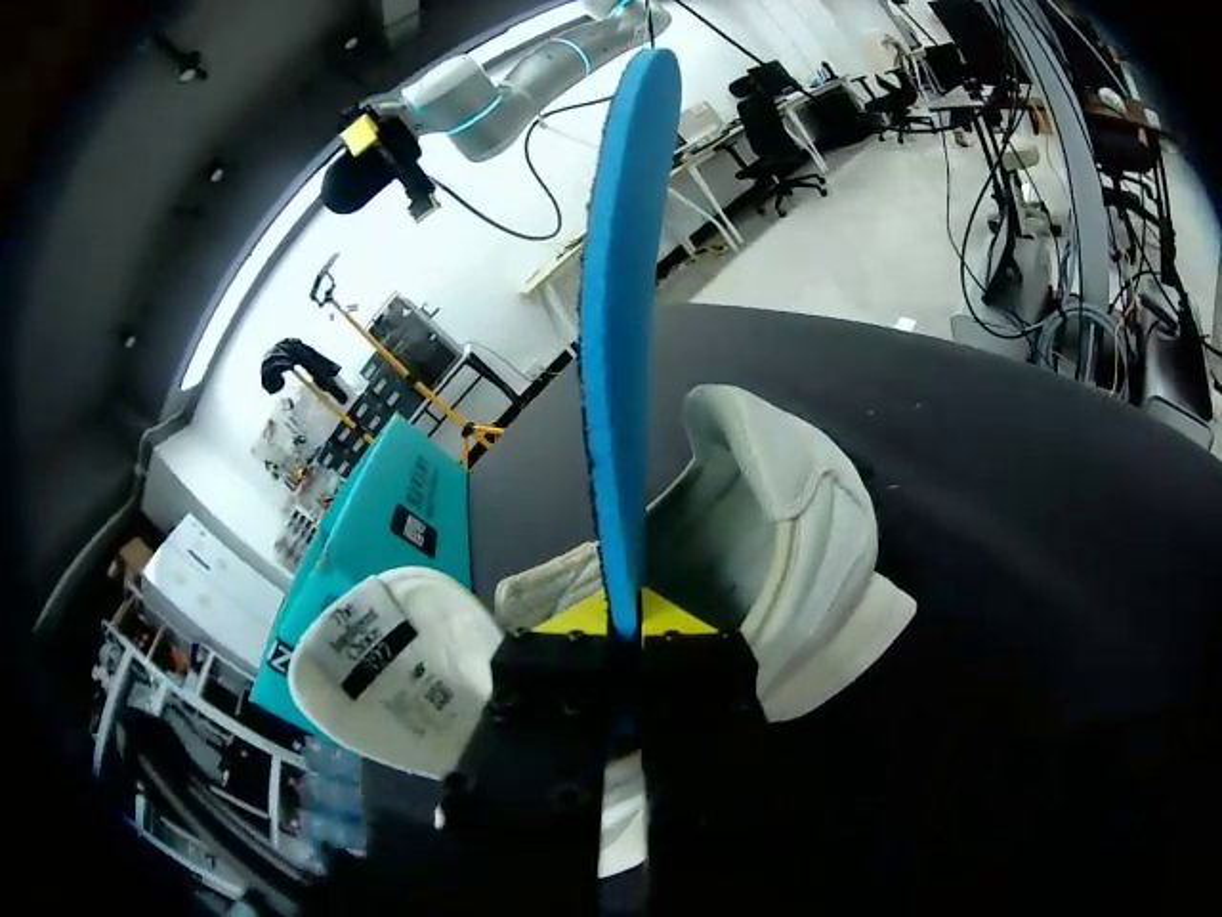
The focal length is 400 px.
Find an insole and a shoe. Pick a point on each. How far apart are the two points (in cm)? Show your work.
Insole: at (631, 287), depth: about 7.4 cm
Shoe: at (793, 556), depth: about 10.0 cm
Gap across the image: about 7.6 cm
Depth gap = 10.0 - 7.4 = 2.6 cm
Straight-line distance = sqrt(gap across the image^2 + depth gap^2) = sqrt(7.6^2 + 2.6^2) = 8.0 cm
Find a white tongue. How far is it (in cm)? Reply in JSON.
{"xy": [392, 660], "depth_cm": 10.8}
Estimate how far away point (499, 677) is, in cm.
6.8
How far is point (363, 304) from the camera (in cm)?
235.0
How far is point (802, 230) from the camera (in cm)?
213.1
